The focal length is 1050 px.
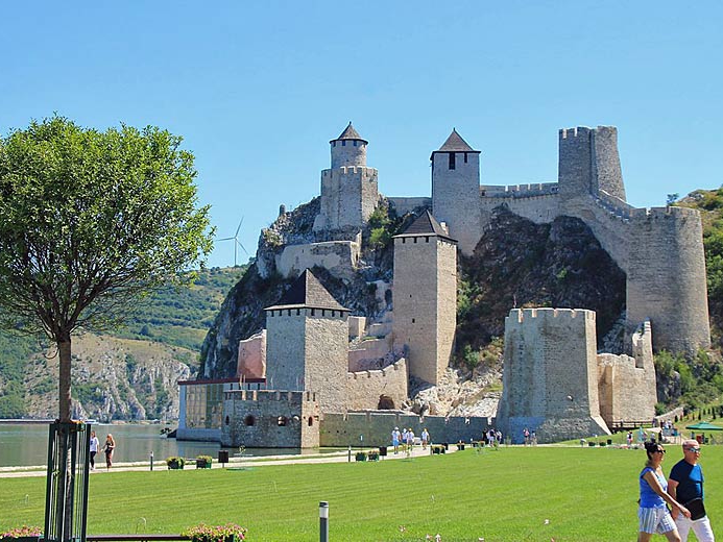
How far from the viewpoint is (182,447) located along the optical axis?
51088 mm

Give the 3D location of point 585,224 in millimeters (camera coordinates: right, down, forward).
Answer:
(13336, -2760, 62540)

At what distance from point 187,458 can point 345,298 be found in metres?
27.8

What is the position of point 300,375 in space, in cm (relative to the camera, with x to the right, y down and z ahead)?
(-293, 508, 5108)

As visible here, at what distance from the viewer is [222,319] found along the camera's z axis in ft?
248

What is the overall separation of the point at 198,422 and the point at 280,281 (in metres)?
14.9

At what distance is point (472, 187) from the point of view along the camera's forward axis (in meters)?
67.4

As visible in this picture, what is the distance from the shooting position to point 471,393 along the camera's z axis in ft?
191

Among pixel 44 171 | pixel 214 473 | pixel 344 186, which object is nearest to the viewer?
pixel 44 171

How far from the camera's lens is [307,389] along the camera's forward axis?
51206 millimetres

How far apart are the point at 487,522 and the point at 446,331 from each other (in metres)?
44.3

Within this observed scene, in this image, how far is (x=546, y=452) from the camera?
1364 inches

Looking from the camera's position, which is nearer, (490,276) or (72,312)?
(72,312)

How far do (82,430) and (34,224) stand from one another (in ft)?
13.2

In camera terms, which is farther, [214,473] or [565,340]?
[565,340]

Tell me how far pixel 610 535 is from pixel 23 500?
11.3m

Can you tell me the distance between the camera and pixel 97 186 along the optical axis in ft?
56.5

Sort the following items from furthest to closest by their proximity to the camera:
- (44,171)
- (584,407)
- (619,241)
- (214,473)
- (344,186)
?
(344,186)
(619,241)
(584,407)
(214,473)
(44,171)

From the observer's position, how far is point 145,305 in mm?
21294

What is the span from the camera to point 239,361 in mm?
61578

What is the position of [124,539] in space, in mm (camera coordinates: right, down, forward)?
(-3133, 3555, 13958)

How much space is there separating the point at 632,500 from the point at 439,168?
163 feet

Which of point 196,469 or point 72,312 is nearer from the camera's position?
point 72,312
